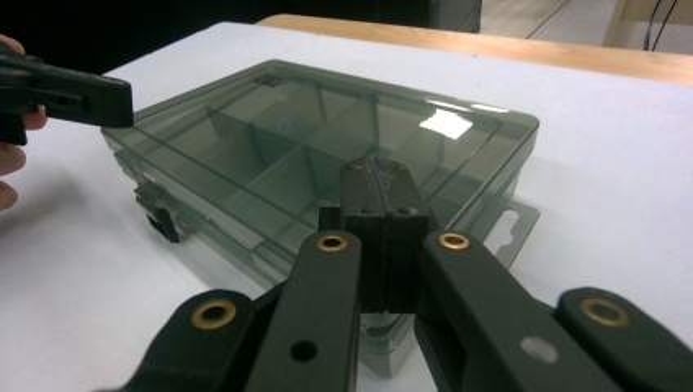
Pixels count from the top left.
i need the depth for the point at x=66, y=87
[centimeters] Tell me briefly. Estimated at 18.0cm.
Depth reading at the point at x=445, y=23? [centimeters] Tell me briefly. Its depth is about 154.0cm.
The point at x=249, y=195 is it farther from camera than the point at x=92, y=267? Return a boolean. false
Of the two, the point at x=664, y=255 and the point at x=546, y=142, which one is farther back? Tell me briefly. The farther one is the point at x=546, y=142.
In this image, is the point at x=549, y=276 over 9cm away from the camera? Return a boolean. true
